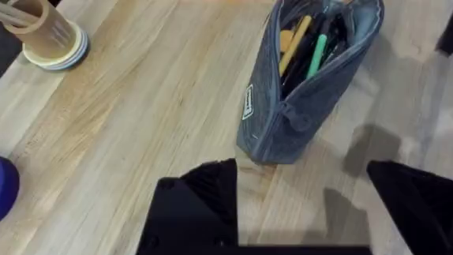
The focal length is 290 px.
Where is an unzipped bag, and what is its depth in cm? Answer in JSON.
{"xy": [304, 94], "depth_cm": 28.1}
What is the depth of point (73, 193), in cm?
34.5
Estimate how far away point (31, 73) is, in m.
0.407
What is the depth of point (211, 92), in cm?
38.0
